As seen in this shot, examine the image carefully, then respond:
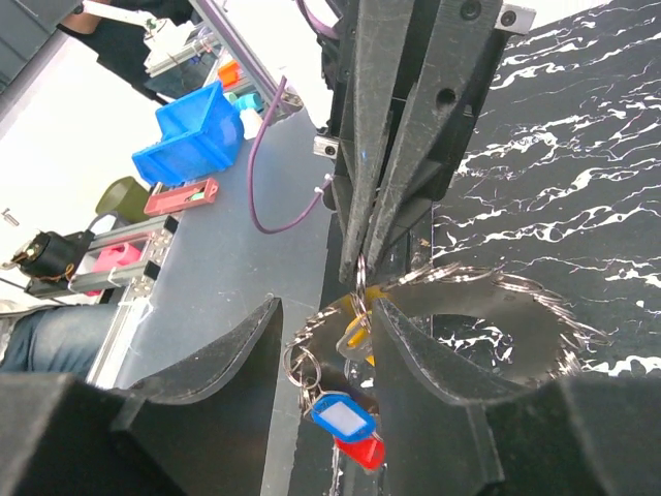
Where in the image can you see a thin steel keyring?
[360, 282]

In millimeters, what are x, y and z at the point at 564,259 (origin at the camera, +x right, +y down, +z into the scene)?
(245, 8, 422)

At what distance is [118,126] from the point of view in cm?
238.5

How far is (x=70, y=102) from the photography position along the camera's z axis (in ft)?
7.08

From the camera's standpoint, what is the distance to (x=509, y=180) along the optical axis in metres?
0.51

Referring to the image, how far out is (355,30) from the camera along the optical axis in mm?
177

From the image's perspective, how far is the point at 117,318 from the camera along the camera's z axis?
0.77 m

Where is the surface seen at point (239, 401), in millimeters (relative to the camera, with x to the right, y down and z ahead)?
(-18, 29, 79)

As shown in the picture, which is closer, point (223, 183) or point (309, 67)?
point (309, 67)

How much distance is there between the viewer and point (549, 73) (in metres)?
0.56

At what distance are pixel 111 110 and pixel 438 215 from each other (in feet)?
8.00

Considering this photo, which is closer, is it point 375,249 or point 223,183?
point 375,249

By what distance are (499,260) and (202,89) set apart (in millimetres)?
701

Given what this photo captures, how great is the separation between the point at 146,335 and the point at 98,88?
216.3 centimetres

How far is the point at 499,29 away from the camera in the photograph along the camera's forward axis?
0.544 ft

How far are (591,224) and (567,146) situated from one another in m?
0.12

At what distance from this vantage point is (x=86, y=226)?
2261mm

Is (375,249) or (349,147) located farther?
(349,147)

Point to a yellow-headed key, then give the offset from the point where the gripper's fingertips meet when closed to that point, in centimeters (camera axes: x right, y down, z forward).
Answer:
(358, 333), offset (1.3, 1.4, 2.2)

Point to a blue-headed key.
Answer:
(341, 416)
